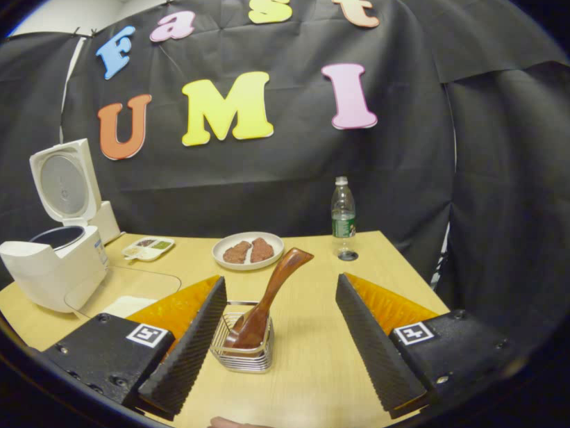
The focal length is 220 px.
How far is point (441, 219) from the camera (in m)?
0.73
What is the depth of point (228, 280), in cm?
45.6
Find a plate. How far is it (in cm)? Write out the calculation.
Position in the image: (235, 238)
Opposite edges: (212, 256), (283, 246)
Span in the image = √((283 − 212)² + (256 − 246)²) = 72 px
Real span ≈ 19.9 cm
Depth = focal length × real span ÷ span in the image = 220 × 19.9 ÷ 72 = 60.8 cm
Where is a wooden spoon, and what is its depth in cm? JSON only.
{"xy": [250, 327], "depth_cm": 20.3}
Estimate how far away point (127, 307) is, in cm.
31.3
